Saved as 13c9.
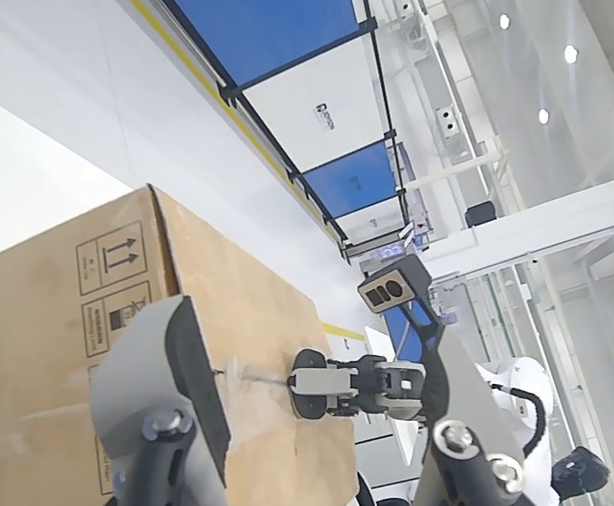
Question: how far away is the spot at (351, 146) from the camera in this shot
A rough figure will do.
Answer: 4.2 metres

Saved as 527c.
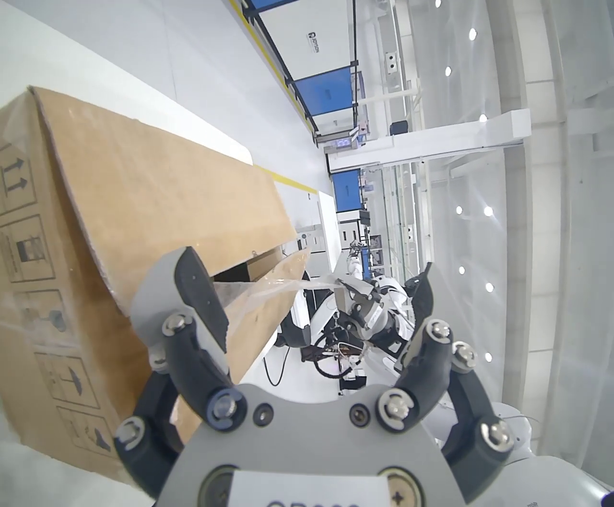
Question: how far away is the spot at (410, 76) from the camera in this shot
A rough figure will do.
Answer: 5.1 metres

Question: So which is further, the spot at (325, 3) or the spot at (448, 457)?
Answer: the spot at (325, 3)

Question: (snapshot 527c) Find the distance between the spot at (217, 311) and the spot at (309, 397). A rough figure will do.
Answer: 3.4 metres

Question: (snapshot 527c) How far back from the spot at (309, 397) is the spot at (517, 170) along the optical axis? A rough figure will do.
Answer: 1.9 metres

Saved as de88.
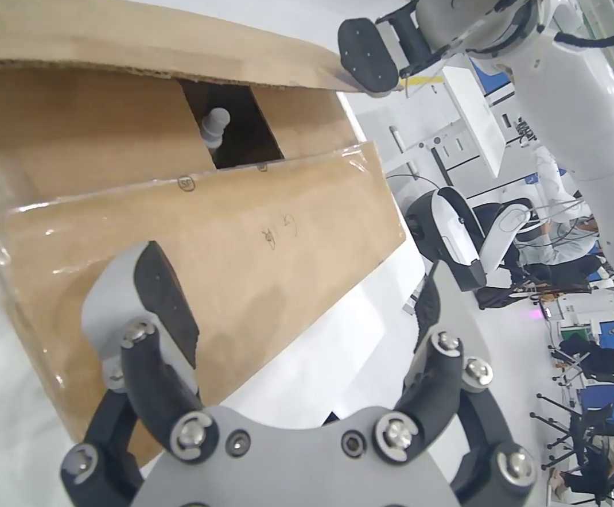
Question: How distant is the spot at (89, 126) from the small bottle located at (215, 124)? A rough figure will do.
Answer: 0.1 metres

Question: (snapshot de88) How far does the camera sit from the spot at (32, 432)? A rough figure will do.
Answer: 0.2 metres

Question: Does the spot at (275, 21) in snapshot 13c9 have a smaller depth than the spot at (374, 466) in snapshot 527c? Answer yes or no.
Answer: no

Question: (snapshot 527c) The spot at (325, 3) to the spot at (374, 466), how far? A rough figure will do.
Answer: 3.4 metres

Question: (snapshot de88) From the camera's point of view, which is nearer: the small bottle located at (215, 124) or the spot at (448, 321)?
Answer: the spot at (448, 321)

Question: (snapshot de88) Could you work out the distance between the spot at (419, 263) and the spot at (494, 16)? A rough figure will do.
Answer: 0.5 metres

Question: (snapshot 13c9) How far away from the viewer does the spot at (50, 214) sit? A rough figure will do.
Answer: 0.4 metres

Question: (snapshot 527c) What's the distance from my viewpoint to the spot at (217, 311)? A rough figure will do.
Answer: 0.1 metres

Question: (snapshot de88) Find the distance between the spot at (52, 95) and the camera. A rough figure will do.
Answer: 0.1 metres

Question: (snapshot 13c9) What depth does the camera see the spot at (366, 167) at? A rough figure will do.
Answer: 4.6 metres

